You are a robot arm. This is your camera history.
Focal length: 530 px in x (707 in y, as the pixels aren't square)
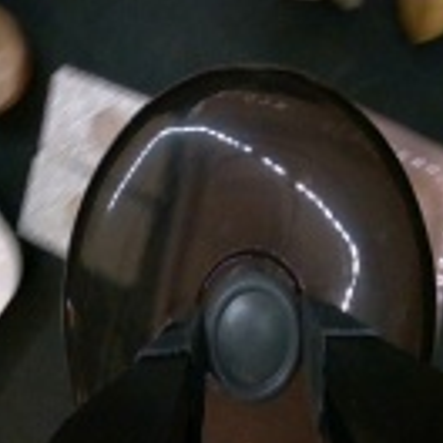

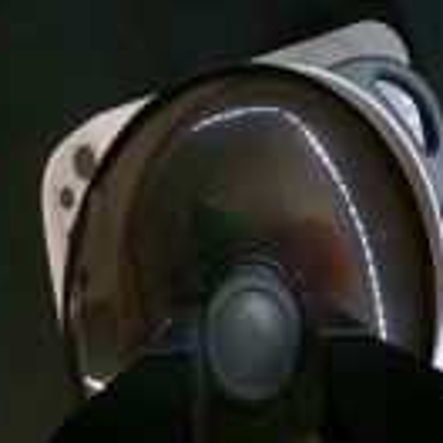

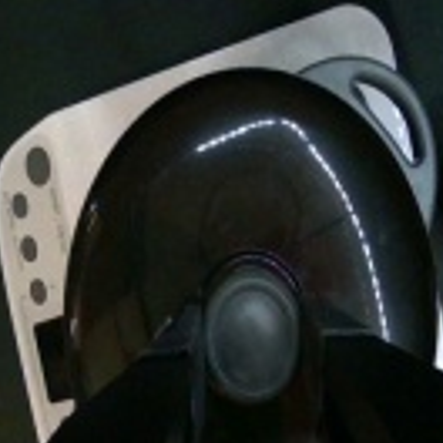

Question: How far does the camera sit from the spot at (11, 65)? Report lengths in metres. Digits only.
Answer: 0.258

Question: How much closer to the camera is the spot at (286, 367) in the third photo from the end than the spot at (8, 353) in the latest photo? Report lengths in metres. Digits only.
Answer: 0.130

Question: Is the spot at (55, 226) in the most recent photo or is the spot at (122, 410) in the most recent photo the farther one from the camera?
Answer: spot at (55, 226) in the most recent photo

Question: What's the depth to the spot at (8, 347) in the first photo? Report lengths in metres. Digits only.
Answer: 0.315

